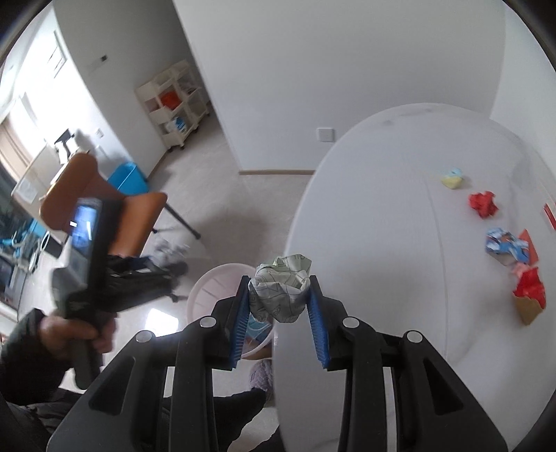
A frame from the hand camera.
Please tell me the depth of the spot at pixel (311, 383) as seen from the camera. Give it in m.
0.206m
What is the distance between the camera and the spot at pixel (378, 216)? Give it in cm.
30.8cm
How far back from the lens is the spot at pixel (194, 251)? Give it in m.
1.272m
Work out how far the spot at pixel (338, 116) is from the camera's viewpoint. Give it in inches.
39.5in
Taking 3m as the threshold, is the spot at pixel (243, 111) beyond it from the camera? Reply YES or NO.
NO
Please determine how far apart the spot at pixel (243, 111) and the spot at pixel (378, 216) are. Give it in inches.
42.4in
